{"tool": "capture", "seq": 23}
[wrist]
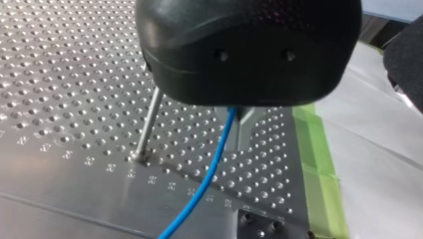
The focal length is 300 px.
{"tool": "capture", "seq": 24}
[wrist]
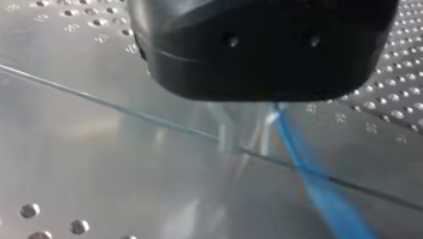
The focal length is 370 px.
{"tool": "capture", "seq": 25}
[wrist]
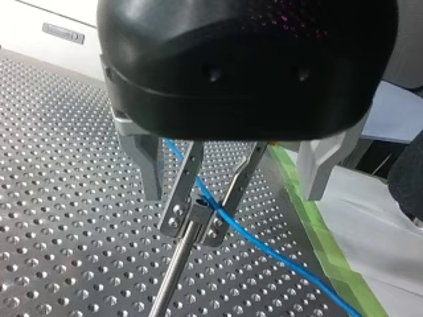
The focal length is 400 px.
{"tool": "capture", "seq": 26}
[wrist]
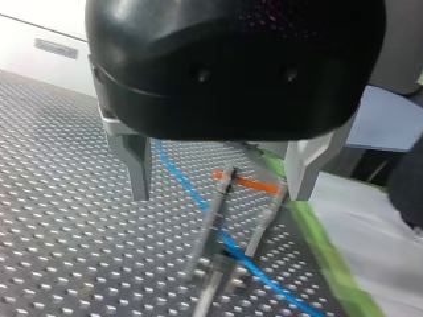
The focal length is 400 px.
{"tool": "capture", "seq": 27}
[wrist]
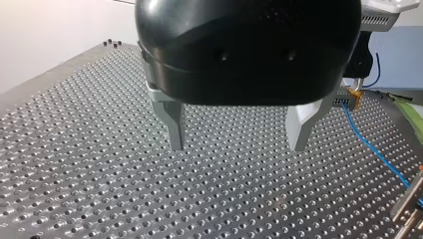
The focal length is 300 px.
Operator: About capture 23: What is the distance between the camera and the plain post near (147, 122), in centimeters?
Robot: Around 27.3 cm.
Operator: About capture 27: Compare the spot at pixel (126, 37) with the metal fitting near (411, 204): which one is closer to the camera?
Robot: The metal fitting near (411, 204).
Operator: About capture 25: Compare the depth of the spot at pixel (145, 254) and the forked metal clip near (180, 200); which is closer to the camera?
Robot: The forked metal clip near (180, 200), I think.
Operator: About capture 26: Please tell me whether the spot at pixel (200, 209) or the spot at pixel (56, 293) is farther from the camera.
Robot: That would be the spot at pixel (200, 209).
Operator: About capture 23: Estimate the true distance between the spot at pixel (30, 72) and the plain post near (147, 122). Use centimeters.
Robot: My estimate is 16.2 cm.
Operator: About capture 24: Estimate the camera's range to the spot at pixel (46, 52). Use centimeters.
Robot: Somewhere near 21.4 cm.
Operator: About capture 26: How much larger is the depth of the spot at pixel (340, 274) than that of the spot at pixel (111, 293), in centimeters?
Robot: 15.4 cm behind.
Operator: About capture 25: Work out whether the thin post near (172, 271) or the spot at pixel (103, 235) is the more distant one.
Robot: The spot at pixel (103, 235), I'd say.
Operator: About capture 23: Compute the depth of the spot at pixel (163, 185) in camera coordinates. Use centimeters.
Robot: Maybe 29.4 cm.
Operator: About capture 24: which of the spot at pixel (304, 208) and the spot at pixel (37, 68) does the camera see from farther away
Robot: the spot at pixel (37, 68)
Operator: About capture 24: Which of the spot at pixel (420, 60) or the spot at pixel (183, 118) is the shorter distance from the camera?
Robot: Pretty sure it's the spot at pixel (183, 118).
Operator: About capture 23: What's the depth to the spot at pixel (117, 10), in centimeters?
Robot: I'd estimate 47.7 cm.
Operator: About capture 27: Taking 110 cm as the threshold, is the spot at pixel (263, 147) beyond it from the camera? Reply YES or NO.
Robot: NO
